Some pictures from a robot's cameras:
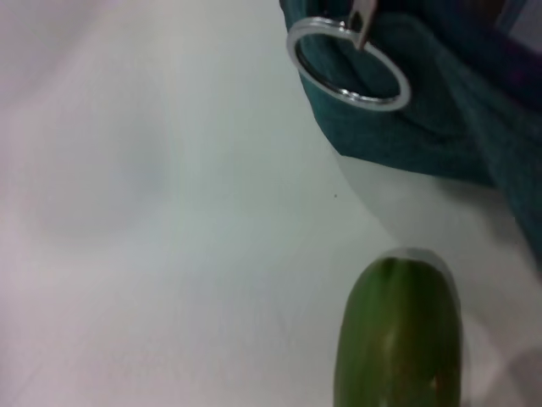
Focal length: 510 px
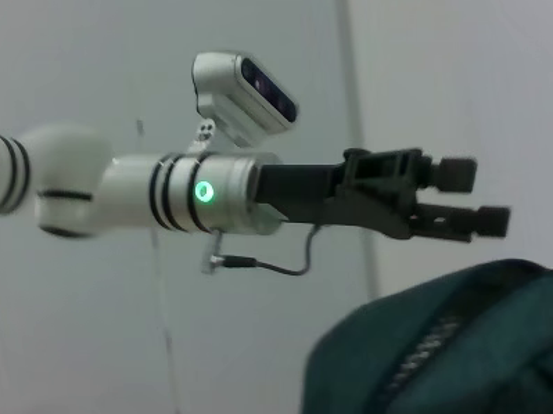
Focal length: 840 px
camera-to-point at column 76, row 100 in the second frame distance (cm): 143.1
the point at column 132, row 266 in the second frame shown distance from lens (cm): 145.2
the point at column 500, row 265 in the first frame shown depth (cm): 17.7
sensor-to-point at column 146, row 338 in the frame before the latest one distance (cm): 21.1
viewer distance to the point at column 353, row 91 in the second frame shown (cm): 142.0
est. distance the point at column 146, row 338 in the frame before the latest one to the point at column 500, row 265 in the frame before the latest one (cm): 13.8
